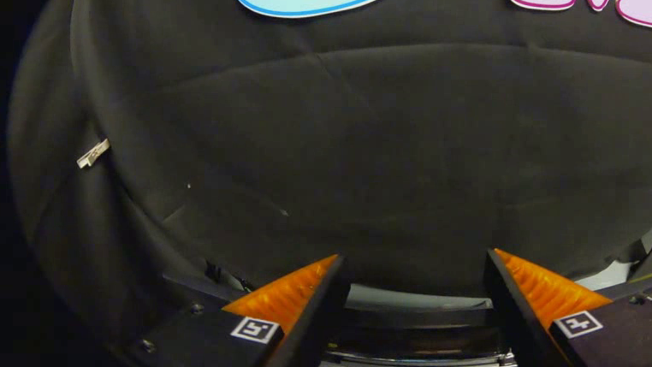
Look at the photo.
Input: which is nearer, point 444,157 or point 551,76
Output: point 551,76
Input: How much more distant than point 562,126 is point 248,149?
Output: about 182 mm
Input: Point 465,116 closer than 300 mm to the lens? Return a boolean.
Output: false
Input: Please report the distance between the lens and point 192,254.
Output: about 853 mm
